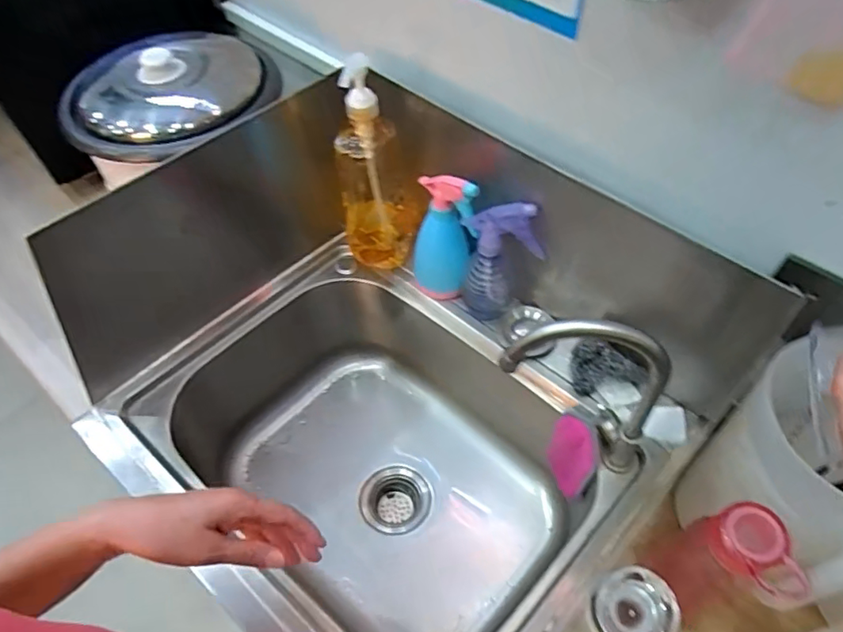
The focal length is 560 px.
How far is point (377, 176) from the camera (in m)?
0.730
